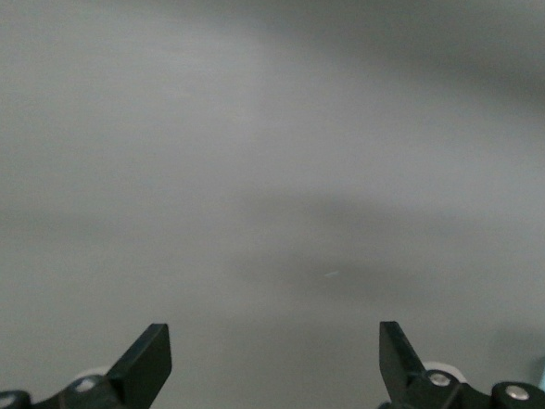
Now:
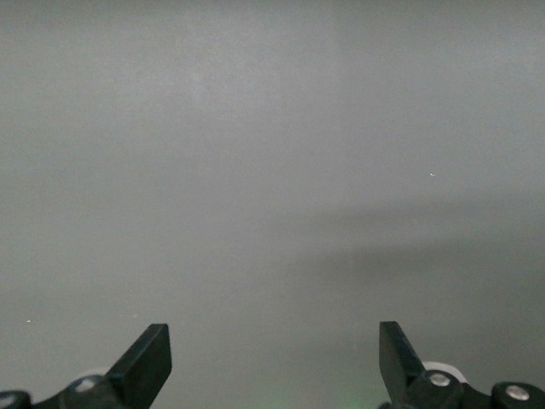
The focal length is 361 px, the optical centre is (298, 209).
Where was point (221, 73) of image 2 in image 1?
[102, 89]
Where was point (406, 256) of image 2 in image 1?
[282, 355]
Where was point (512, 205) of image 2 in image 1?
[412, 327]
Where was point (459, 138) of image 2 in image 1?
[372, 241]
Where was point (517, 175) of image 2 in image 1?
[426, 297]
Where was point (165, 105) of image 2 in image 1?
[17, 106]
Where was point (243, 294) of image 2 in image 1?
[75, 356]
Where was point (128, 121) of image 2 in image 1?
out of view
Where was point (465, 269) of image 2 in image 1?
[346, 383]
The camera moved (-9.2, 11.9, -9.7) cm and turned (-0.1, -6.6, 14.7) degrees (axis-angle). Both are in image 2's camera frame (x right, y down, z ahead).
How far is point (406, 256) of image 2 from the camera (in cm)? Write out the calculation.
Same point in image 1: (282, 355)
Lens distortion: small
Without the rotation = (282, 355) rotated by (0.1, 6.6, -14.7) degrees = (361, 349)
Parallax in y = 349 - 256 = 93 px
Pixels from centre = 349 - 209 = 140 px
Depth = (focal length × move down - pixels from centre × move ahead) / parallax = (361 × 11.9 - 140 × (-9.7)) / 93 = (4295.9 - (-1358)) / 93 = 5653.9 / 93 = 60.8 cm
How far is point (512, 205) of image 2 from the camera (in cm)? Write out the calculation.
Same point in image 1: (412, 327)
Lens distortion: small
Without the rotation = (412, 327) rotated by (0.1, 6.6, -14.7) degrees = (487, 292)
Parallax in y = 292 - 205 = 87 px
Pixels from centre = 292 - 209 = 83 px
Depth = (focal length × move down - pixels from centre × move ahead) / parallax = (361 × 11.9 - 83 × (-9.7)) / 87 = (4295.9 - (-805.1)) / 87 = 5101 / 87 = 58.6 cm
